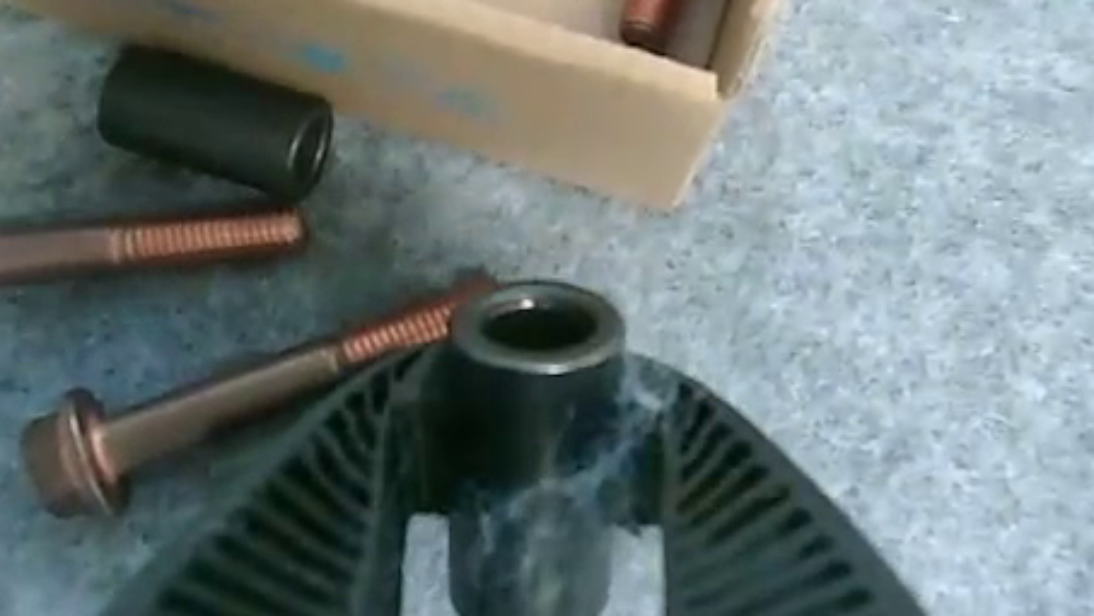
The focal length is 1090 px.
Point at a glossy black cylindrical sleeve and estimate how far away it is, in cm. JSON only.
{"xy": [525, 486], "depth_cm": 10.9}
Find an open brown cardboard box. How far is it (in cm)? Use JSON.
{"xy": [329, 35], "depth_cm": 16.3}
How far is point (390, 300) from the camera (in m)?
0.186
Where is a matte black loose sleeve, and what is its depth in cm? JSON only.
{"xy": [218, 124], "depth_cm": 17.9}
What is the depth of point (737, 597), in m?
0.089
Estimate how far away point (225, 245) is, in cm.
18.1
